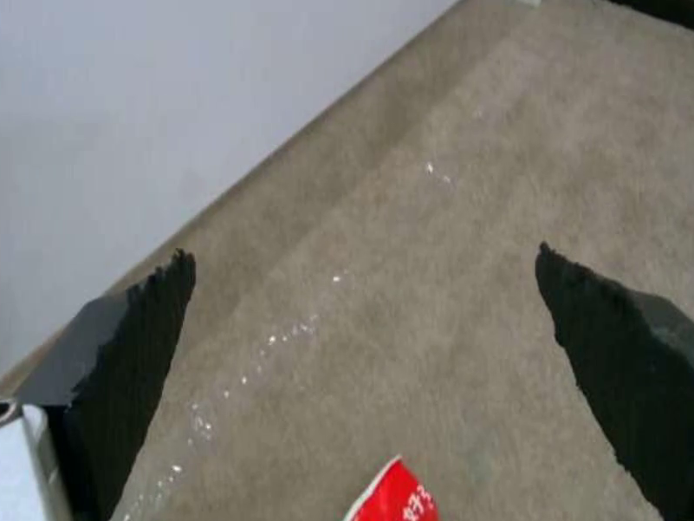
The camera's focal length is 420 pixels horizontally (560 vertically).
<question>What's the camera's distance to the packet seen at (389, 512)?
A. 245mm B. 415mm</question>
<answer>B</answer>
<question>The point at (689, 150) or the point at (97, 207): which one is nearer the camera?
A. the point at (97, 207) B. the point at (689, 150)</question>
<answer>A</answer>
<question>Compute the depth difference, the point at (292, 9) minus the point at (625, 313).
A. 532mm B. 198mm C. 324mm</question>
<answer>A</answer>
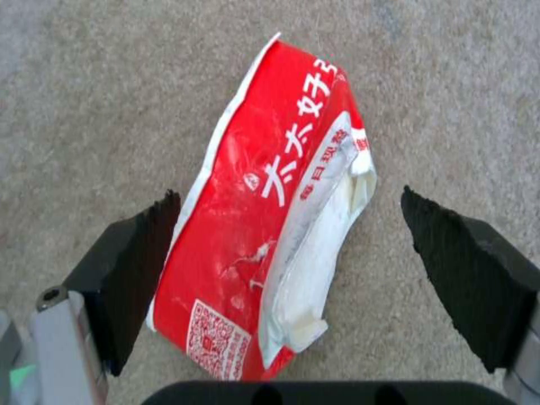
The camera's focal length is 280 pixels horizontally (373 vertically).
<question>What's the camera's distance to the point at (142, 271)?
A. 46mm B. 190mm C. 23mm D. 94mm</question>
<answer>D</answer>
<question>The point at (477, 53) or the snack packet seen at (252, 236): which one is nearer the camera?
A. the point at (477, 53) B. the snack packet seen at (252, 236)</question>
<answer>B</answer>
